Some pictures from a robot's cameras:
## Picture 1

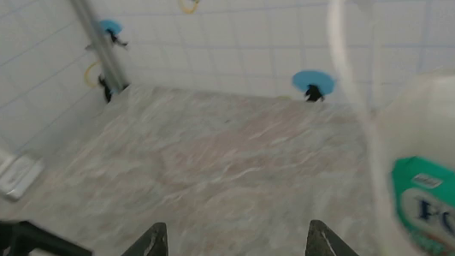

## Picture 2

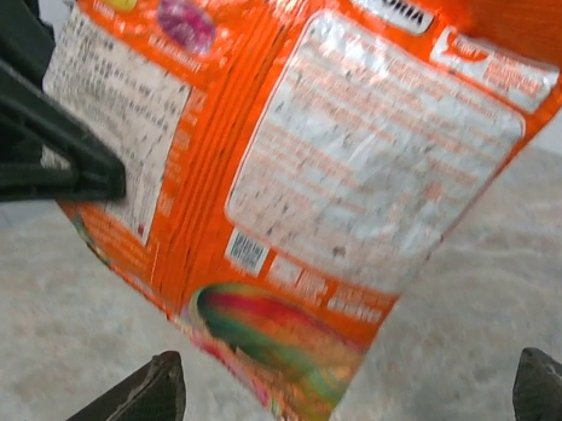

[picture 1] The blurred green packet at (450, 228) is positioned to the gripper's right.
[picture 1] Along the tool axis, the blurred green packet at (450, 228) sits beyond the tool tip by 9.9 cm.
